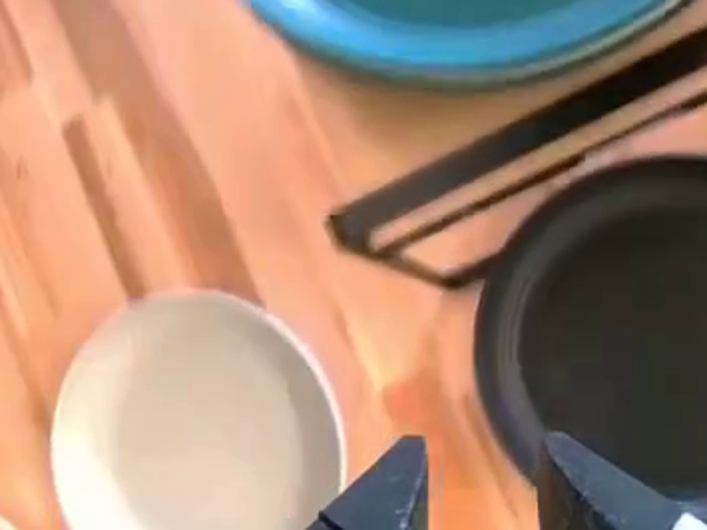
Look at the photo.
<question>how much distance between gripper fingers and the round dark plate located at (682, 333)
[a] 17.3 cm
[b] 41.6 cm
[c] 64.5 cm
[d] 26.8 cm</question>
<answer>[d]</answer>
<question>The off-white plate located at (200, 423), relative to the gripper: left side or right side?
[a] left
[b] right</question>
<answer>[a]</answer>
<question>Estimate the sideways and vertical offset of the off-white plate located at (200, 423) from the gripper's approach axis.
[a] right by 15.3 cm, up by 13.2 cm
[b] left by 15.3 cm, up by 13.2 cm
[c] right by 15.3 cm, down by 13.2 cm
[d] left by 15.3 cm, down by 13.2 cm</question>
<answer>[d]</answer>
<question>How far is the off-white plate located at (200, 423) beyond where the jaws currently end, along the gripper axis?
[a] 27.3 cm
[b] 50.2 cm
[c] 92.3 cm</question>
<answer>[a]</answer>
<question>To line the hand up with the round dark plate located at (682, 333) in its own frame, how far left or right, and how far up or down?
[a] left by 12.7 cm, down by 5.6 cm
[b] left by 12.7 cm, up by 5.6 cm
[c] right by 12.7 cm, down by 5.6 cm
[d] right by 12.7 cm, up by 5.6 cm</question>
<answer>[c]</answer>
